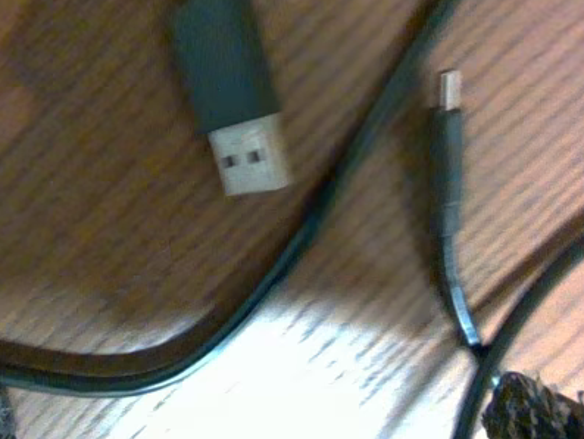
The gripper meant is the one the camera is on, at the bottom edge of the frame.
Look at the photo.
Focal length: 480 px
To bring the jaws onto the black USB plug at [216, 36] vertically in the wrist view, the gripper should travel 71 mm up.
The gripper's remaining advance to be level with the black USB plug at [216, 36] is 17 mm.
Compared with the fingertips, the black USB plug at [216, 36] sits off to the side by 3 mm to the left.
